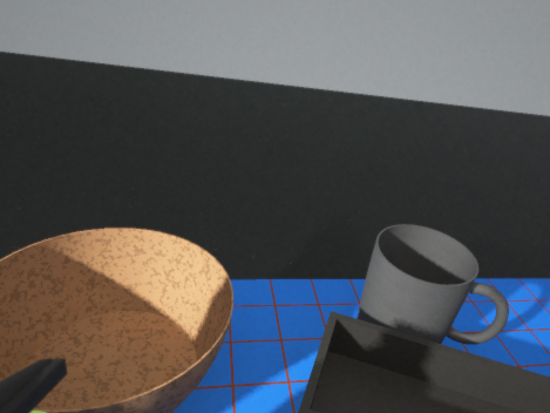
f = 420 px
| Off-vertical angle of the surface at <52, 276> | 17 deg |
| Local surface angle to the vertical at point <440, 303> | 1 deg |
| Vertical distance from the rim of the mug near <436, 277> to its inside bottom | 89 mm |
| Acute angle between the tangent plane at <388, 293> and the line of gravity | 1 deg |
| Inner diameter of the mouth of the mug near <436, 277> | 85 mm |
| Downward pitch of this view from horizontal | 30 deg |
